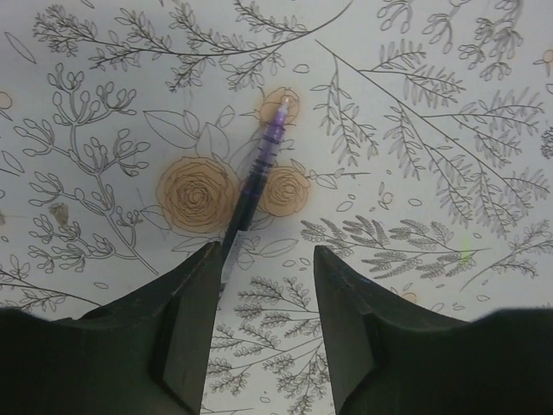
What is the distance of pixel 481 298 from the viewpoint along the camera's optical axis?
0.208 meters

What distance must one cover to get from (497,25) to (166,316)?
0.190 metres

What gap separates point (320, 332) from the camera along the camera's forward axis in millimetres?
200

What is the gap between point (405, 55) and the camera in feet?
0.514

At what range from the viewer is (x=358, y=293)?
89 millimetres

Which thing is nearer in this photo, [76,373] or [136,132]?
[76,373]

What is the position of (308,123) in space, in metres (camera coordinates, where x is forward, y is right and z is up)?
(0.160, 0.019, 0.041)

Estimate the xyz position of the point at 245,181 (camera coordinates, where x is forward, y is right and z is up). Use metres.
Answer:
(0.163, -0.011, 0.014)

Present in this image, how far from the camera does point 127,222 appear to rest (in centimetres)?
16.4

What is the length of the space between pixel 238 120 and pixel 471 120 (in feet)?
0.387

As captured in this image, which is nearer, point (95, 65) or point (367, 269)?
point (95, 65)

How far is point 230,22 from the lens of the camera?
0.143 metres

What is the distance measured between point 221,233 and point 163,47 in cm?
8.8

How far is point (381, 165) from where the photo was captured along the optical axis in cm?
17.2

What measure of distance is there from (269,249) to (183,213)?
0.156 ft

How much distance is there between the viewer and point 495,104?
0.170m

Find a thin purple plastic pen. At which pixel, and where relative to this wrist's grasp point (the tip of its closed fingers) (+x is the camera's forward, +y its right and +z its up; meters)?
[258, 169], offset (0.010, -0.004, 0.038)

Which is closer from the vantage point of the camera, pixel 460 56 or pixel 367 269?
pixel 460 56
